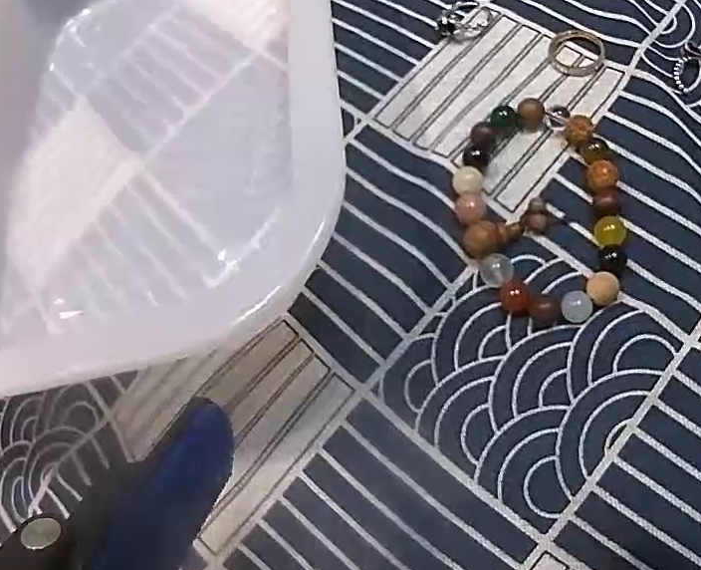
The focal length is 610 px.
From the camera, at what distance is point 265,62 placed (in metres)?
0.261

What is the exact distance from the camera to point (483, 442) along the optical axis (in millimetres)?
177

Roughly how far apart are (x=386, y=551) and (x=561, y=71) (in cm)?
18.3

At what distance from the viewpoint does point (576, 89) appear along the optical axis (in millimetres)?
211

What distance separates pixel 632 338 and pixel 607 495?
0.161 feet

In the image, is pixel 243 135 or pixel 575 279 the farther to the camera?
pixel 243 135

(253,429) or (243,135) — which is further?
(243,135)

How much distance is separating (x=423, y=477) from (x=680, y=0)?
21.7 cm

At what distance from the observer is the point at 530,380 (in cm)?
17.9

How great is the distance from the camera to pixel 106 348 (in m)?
0.151

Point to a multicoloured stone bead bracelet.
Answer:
(541, 217)

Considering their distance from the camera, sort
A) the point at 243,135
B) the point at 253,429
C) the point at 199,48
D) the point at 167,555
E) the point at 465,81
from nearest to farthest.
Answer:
the point at 167,555 < the point at 253,429 < the point at 465,81 < the point at 243,135 < the point at 199,48

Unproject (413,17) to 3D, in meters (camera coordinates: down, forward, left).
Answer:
(-0.115, 0.247, -0.024)

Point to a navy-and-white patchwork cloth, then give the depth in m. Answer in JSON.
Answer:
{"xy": [474, 464], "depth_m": 0.175}

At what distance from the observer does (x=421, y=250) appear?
204mm

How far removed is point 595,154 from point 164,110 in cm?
19.0

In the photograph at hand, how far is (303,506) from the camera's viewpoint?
18.6 cm

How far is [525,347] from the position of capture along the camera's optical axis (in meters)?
0.183

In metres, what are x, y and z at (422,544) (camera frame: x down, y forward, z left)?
(0.078, 0.172, -0.019)
